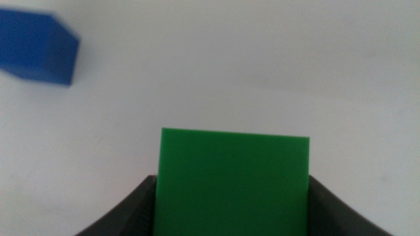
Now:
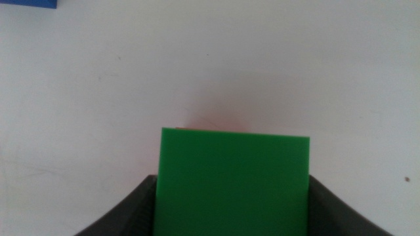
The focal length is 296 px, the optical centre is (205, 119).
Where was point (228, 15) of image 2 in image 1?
[202, 100]
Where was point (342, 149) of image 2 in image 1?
hidden
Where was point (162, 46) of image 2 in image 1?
[147, 123]
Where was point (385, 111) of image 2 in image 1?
[330, 185]
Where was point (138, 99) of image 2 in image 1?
[125, 166]
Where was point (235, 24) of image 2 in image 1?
[207, 108]
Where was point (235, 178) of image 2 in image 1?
moved
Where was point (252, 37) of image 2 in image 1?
[220, 118]
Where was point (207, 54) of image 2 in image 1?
hidden
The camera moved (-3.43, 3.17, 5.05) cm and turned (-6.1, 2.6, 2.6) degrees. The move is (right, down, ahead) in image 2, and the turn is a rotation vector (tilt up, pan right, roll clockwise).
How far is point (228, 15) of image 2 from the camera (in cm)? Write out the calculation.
Match in image 1: (202, 100)
Lens distortion: small
With the camera's turn undone = (202, 100) rotated by (6.1, -2.6, -2.6) degrees = (187, 68)
Parallax in y = 68 - 15 = 53 px
Pixels from centre = 68 - 119 = -51 px
Depth = (focal length * move down - pixels from centre * move ahead) / parallax = (296 * 3.17 - (-51) * 5.05) / 53 = (938.32 - (-257.55)) / 53 = 1195.87 / 53 = 22.6 cm
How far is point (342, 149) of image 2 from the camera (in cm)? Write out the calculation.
Match in image 1: hidden, so can't triangulate
Depth ≈ 21.8 cm
